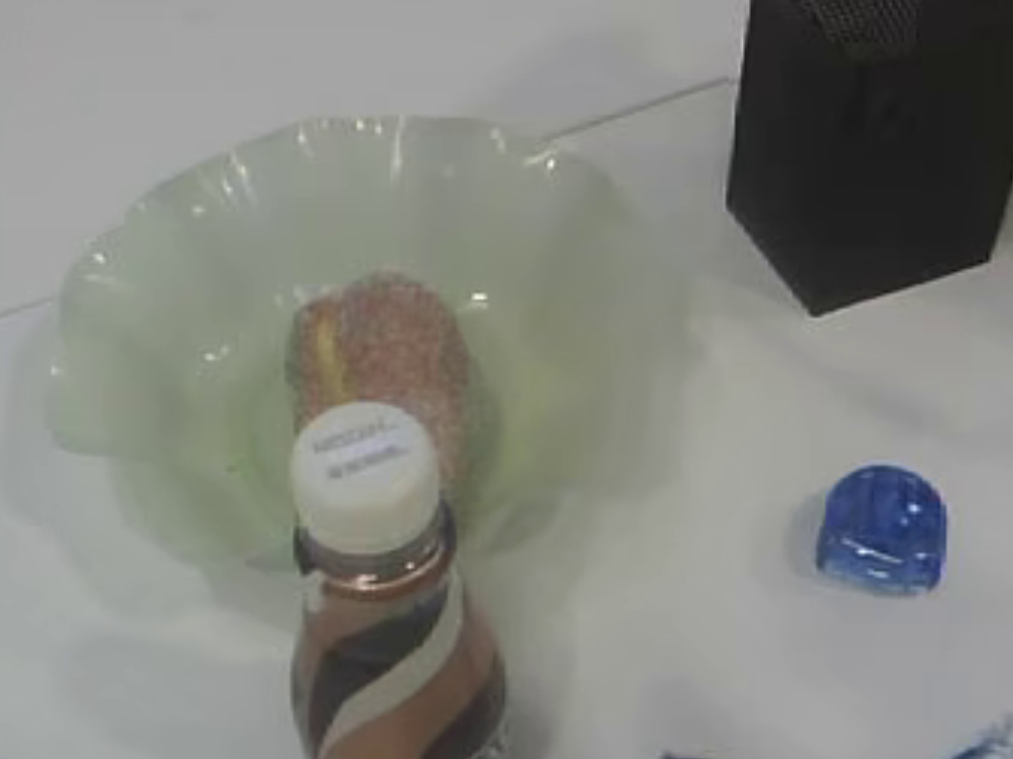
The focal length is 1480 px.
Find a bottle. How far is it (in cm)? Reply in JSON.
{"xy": [397, 660], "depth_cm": 34.6}
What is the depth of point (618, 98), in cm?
64.0
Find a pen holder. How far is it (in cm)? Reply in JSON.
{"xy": [854, 176], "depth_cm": 49.4}
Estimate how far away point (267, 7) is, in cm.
72.1
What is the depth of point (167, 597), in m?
0.503
